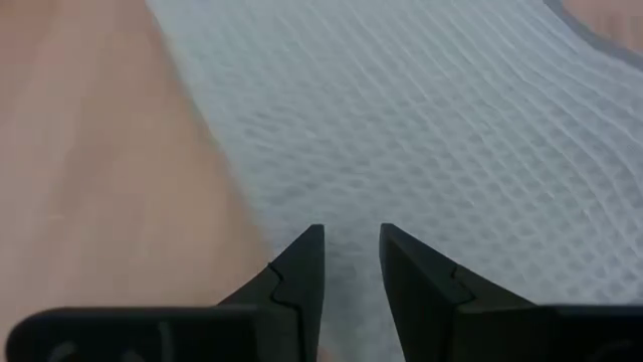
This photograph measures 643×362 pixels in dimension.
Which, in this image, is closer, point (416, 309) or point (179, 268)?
point (416, 309)

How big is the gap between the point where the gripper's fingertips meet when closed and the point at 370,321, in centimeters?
3.1

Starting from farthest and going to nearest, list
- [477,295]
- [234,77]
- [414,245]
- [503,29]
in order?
[503,29], [234,77], [414,245], [477,295]

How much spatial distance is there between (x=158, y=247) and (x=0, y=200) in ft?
0.196

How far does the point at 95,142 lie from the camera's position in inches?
4.95

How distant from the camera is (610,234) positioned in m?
0.133

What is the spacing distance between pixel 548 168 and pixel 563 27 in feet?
0.264

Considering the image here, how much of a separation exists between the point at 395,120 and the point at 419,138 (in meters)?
0.013

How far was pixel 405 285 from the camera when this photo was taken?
82 mm

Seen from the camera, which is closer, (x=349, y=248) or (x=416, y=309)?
(x=416, y=309)

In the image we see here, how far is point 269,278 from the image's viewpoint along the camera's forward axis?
68 millimetres

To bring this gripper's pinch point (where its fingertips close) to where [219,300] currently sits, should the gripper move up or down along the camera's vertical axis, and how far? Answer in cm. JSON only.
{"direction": "down", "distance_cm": 2.2}

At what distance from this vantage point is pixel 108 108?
0.427ft

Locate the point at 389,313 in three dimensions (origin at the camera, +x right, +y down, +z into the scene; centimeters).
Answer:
(2.3, 4.6, 11.6)

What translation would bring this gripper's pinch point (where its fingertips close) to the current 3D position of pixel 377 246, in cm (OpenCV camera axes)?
(1.0, 0.5, 1.5)

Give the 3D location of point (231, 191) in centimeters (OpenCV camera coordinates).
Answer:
(-3.5, 0.3, 12.4)

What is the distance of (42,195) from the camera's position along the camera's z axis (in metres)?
0.118

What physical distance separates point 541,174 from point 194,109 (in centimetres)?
14.9

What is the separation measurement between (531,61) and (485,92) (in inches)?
1.28

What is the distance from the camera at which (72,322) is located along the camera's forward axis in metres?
0.035

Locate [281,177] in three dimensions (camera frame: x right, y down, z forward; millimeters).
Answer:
(-16, -3, 127)

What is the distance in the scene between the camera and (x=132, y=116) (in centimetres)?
13.0

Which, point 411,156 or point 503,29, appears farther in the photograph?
point 503,29

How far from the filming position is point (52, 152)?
0.404 feet

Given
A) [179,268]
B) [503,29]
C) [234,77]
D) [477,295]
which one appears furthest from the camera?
[503,29]

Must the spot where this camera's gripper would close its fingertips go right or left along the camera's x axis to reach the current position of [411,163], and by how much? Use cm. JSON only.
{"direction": "right", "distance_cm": 2.6}

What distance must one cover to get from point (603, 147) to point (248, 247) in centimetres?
16.1
